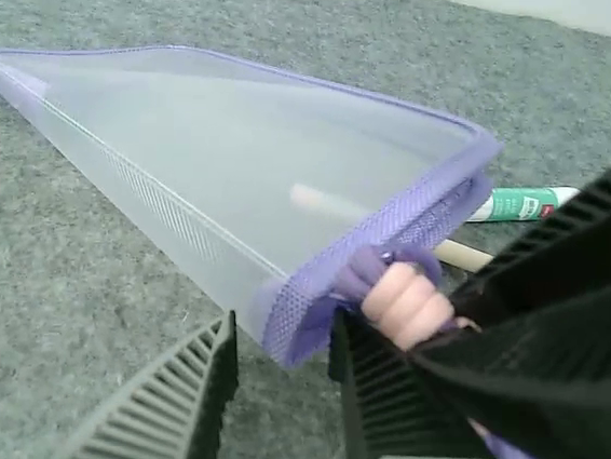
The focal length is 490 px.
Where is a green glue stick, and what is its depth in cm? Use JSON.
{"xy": [508, 203], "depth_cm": 28.2}
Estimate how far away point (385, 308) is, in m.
0.108
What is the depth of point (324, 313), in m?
0.130
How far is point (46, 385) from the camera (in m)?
0.189
